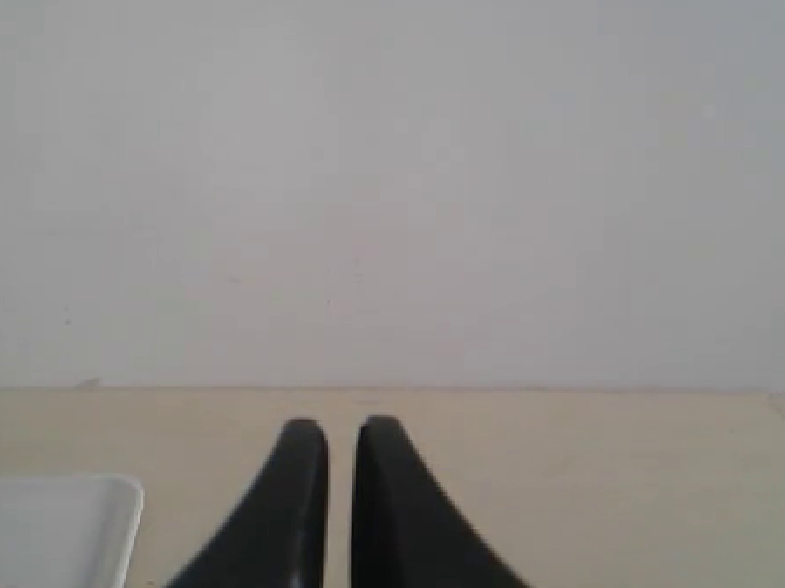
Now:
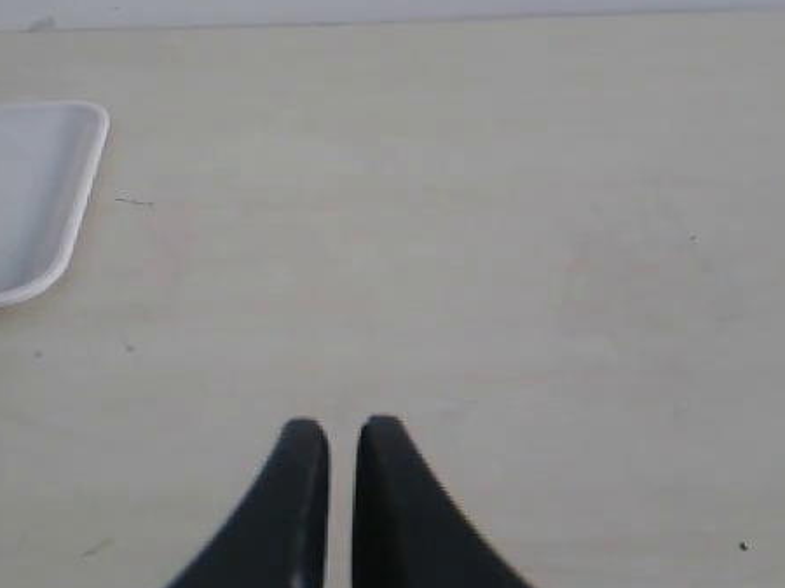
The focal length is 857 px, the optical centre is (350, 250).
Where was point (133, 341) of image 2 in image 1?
out of view
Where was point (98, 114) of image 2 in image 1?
[134, 490]
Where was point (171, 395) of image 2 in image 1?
out of view
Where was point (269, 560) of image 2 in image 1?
on the gripper
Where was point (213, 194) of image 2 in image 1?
hidden
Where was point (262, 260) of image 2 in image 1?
out of view
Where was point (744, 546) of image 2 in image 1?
out of view
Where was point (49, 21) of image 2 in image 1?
[95, 381]
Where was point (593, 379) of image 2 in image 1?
out of view
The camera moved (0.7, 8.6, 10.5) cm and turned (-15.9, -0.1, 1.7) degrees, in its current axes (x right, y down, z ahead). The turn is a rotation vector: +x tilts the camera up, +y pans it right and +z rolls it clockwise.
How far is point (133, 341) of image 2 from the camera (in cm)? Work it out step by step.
Match in image 1: out of view, so can't triangulate
Depth ≈ 39.0 cm
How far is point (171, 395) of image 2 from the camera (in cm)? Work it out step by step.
Match in image 1: out of view, so can't triangulate
Depth ≈ 36.1 cm
